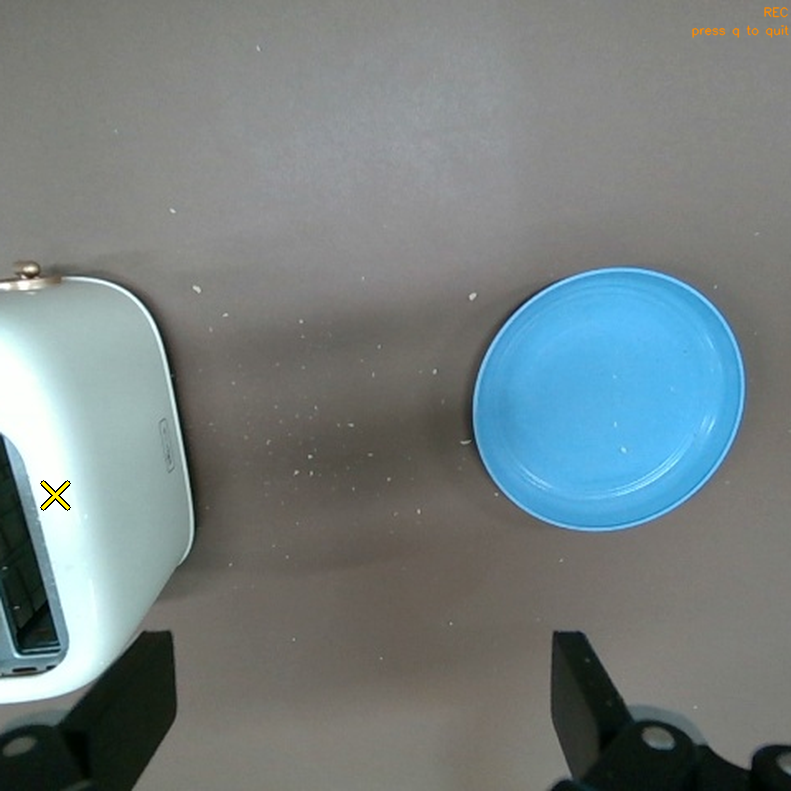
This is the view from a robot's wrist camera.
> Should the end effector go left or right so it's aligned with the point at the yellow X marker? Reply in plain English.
Easy: left.
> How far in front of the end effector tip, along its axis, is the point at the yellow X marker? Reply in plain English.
About 161 mm along the axis.
